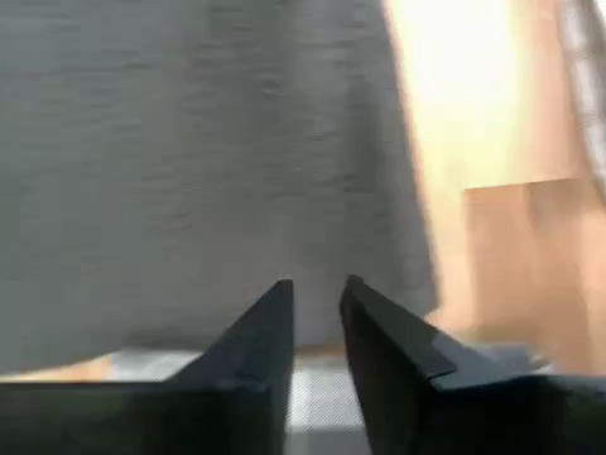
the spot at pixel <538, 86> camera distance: 7 inches
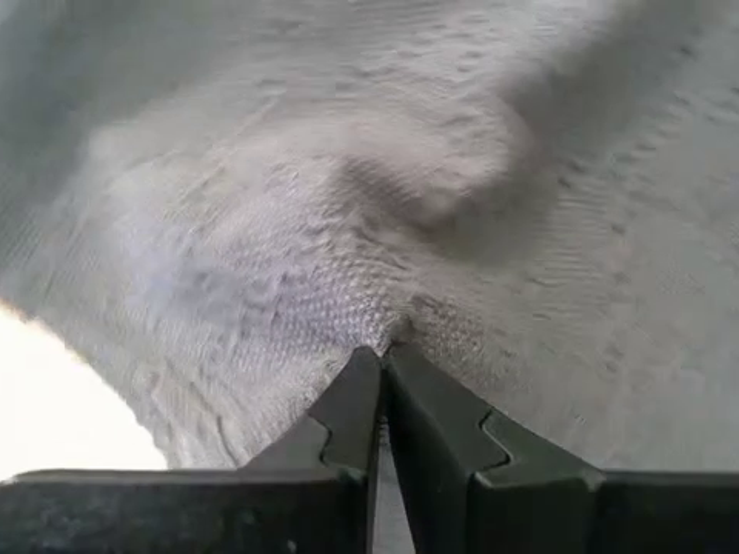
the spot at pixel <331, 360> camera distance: 5 inches
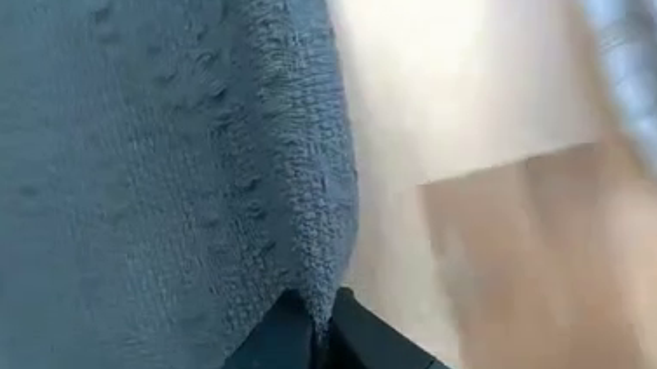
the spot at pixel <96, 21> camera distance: 5 inches
